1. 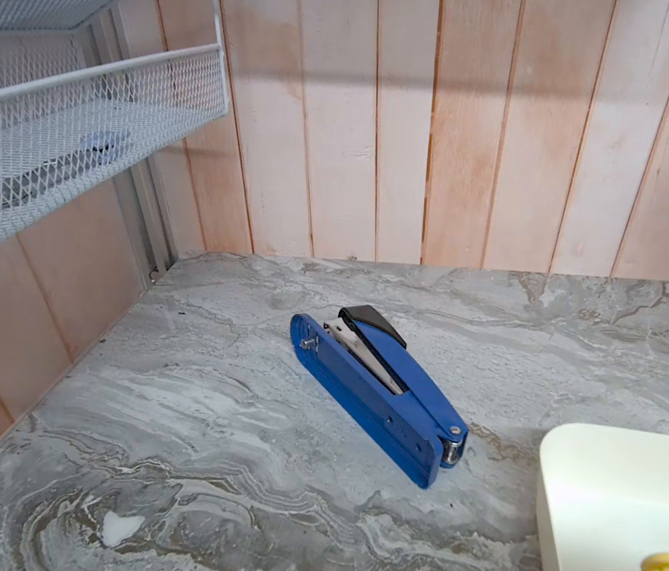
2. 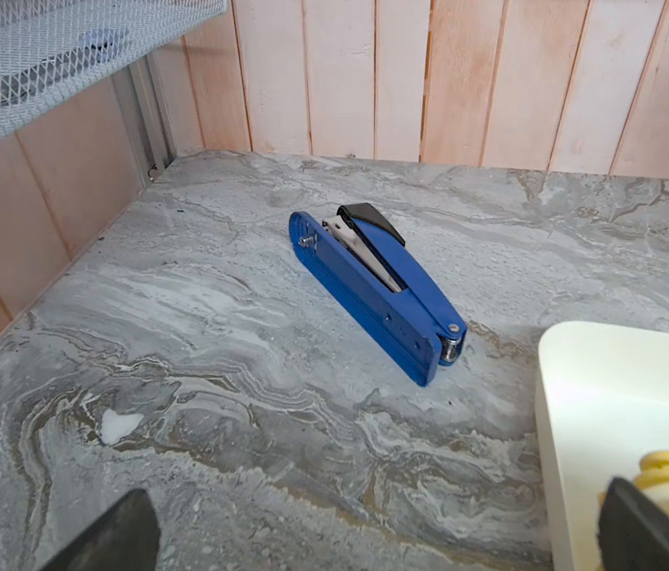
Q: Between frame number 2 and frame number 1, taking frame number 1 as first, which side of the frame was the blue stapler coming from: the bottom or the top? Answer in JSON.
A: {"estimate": "the bottom"}
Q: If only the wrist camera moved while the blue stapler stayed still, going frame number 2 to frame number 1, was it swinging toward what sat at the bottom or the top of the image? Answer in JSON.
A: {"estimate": "the top"}
